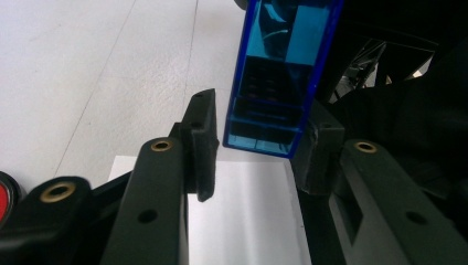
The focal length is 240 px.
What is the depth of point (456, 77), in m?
0.23
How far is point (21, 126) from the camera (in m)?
0.20
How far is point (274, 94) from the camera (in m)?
0.09
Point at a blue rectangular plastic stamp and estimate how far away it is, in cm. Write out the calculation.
Position in the image: (289, 25)
Edge pixels: (237, 64), (317, 79)
Size in the image = √((317 − 237)² + (79 − 64)²) = 81 px
Physical size ≈ 2.8 cm
Depth = focal length × physical size ÷ size in the image = 240 × 2.8 ÷ 81 = 8.3 cm
